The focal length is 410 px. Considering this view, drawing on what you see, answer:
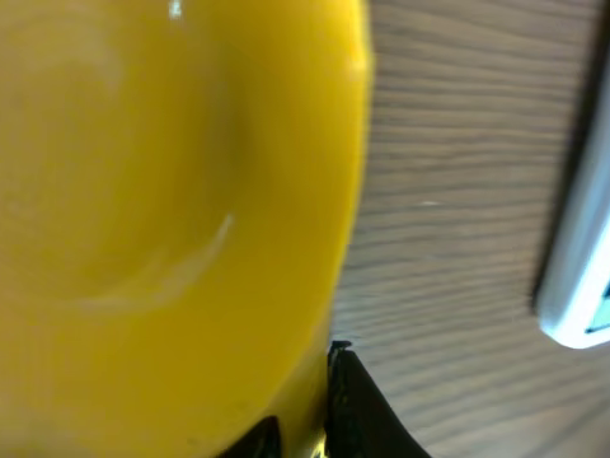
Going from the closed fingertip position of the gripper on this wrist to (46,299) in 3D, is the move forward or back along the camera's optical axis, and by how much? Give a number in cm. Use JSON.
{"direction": "back", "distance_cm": 2.0}

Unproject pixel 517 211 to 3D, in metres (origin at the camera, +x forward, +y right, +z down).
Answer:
(0.118, 0.062, -0.005)

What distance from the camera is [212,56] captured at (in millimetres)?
73

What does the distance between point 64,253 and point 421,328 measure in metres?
0.090

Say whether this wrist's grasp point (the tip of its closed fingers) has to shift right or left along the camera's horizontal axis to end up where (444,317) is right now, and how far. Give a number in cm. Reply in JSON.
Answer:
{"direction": "right", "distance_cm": 4.0}

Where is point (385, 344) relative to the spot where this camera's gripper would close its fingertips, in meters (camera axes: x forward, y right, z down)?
(0.017, 0.021, -0.002)

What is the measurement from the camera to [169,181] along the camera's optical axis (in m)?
0.077

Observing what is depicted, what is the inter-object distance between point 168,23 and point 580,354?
18.1 cm

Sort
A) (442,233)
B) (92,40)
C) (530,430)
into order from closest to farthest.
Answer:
(92,40)
(442,233)
(530,430)

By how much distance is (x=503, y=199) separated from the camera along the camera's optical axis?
0.375 feet

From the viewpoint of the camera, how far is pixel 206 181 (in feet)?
0.260

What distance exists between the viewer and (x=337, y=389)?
0.077 meters

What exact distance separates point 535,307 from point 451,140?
0.073 meters

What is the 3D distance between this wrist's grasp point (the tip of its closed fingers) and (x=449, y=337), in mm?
51

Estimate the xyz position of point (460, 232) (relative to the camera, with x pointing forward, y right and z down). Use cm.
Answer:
(11.1, 4.2, 0.1)

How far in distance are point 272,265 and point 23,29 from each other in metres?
0.056

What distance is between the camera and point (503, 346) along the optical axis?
136 mm

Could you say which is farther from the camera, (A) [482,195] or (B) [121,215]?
(A) [482,195]

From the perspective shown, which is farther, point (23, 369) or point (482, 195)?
point (482, 195)

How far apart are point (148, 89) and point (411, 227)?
6.7cm

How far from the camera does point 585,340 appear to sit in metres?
0.127

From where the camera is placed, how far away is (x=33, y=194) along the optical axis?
69 mm

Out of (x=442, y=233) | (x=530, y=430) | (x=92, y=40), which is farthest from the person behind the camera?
(x=530, y=430)

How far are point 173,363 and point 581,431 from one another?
0.631 feet

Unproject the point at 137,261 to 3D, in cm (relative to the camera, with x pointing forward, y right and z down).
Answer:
(7.9, -3.2, 0.6)

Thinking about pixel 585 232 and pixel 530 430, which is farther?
pixel 530 430

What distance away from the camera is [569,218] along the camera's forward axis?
0.120 m
